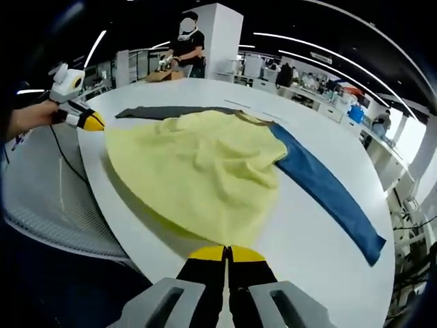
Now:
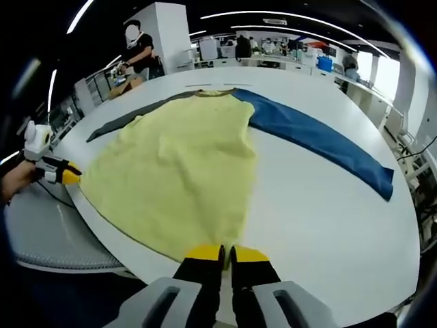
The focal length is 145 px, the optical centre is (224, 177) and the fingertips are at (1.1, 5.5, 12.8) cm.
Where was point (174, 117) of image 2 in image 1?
[213, 130]
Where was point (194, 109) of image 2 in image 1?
[232, 129]
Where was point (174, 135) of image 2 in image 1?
[212, 147]
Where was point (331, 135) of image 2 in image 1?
[344, 197]
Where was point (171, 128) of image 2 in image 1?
[210, 139]
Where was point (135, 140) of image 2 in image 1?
[173, 138]
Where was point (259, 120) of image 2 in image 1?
[288, 164]
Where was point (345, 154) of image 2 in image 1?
[349, 217]
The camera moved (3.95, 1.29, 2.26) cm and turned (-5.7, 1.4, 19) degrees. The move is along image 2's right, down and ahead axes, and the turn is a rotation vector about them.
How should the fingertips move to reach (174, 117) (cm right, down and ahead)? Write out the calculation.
Same point in image 1: (213, 130)
Lens distortion: too large to triangulate
Depth by eye ≈ 26.9 cm
Right of the camera ≈ -10.3 cm
Down from the camera ≈ -12.2 cm
From the fingertips = (right, down, depth) − fingertips = (-10.3, -12.2, 26.9) − (1.1, 5.5, 12.8) = (-11.4, -17.7, 14.1) cm
Between the fingers? no
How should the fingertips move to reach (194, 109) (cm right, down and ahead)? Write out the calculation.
Same point in image 1: (232, 129)
Lens distortion: too large to triangulate
Depth by eye ≈ 28.1 cm
Right of the camera ≈ -6.4 cm
Down from the camera ≈ -14.4 cm
From the fingertips = (right, down, depth) − fingertips = (-6.4, -14.4, 28.1) − (1.1, 5.5, 12.8) = (-7.5, -19.9, 15.3) cm
Between the fingers? no
